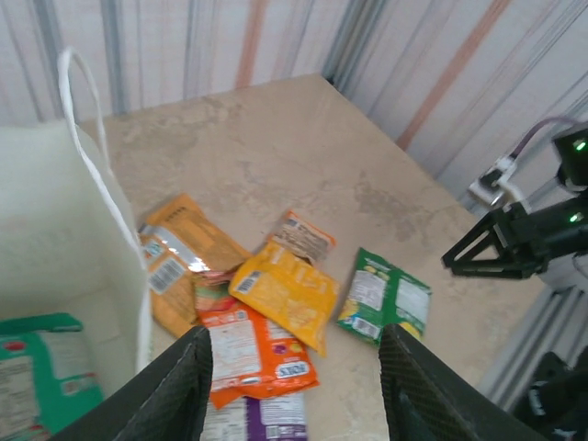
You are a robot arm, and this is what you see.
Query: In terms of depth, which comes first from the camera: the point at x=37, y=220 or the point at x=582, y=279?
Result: The point at x=37, y=220.
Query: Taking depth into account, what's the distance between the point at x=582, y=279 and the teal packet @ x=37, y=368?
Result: Roughly 35.5 inches.
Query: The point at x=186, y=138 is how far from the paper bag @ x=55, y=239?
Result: Roughly 13.7 inches.
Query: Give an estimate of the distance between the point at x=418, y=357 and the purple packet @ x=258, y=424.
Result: Roughly 14.4 inches.
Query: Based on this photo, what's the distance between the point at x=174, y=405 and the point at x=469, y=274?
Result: Roughly 16.1 inches.
